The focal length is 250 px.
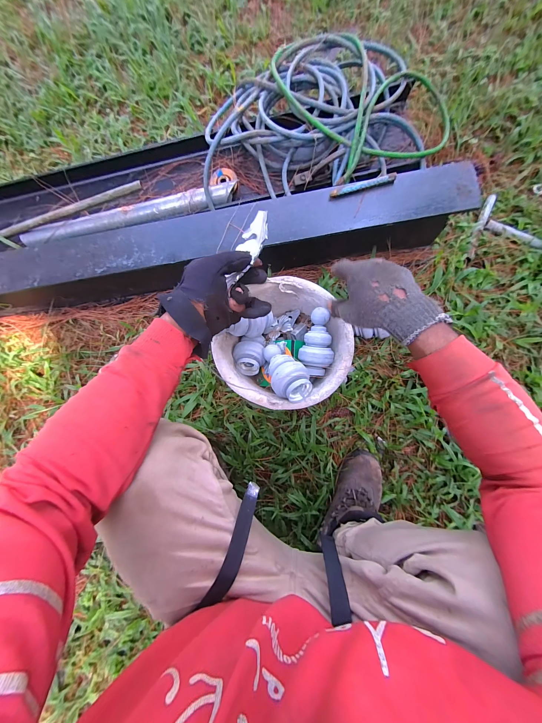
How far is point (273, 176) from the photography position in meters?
0.672

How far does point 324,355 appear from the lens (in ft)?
1.659

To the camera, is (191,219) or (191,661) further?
(191,219)

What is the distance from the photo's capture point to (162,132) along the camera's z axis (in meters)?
0.763

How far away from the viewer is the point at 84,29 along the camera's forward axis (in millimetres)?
806

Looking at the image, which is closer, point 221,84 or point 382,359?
point 382,359

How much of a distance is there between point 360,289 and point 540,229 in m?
0.691

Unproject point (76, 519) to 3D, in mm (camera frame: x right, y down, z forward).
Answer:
(-166, 135, 209)

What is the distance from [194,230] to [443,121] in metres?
0.699

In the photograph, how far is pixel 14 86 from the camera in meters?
0.803

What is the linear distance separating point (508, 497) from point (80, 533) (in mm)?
406

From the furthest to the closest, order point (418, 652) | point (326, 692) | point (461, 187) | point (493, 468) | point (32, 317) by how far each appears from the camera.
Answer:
point (32, 317) > point (461, 187) > point (493, 468) > point (418, 652) > point (326, 692)

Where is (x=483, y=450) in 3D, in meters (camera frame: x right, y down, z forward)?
(0.238, 0.099, 0.275)

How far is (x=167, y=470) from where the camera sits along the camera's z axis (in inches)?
11.36

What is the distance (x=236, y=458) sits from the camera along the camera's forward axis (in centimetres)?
64.3

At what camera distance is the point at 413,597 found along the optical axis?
25.0cm

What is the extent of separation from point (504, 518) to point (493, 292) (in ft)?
2.013

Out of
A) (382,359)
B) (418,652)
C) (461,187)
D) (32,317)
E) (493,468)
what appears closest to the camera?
(418,652)

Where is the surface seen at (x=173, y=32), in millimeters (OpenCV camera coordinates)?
(-308, -1041, 779)

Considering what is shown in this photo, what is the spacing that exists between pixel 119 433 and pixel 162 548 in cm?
15.9

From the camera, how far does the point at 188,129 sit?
2.396 feet

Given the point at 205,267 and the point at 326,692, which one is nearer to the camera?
the point at 326,692

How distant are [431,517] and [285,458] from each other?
0.369 meters
